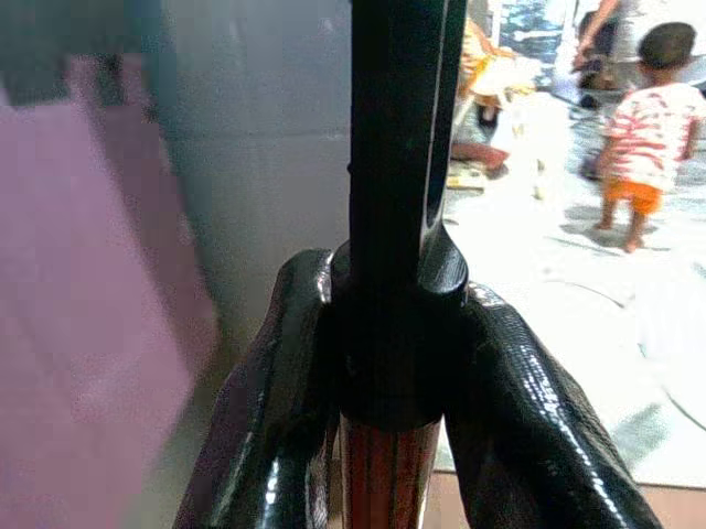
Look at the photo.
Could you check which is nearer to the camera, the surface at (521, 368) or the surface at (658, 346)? The surface at (521, 368)
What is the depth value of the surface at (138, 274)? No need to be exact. 504 millimetres
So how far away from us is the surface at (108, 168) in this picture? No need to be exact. 464 millimetres
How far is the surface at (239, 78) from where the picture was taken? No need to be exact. 640 millimetres
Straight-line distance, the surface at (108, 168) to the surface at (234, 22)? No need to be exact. 280 millimetres
